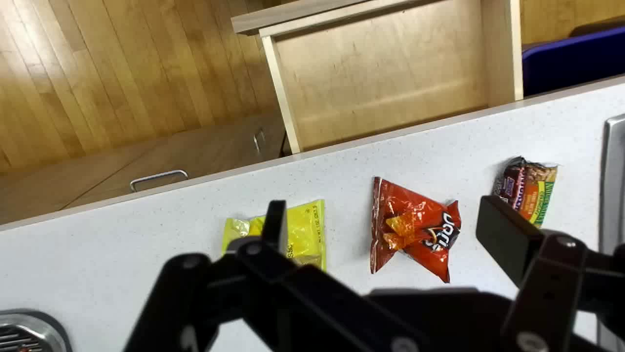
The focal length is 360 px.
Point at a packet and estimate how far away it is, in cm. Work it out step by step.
Pixel: (415, 224)
Edge pixels: (371, 224), (458, 235)
Apparent size = sqrt((458 - 371)**2 + (235 - 224)**2) = 88 px
Actual size ~ 11.1 cm
Distance from the camera = focal length * actual size / apparent size = 360 * 11.1 / 88 = 45.4 cm
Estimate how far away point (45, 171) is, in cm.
136.9
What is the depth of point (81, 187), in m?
0.92
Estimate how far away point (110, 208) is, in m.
0.53
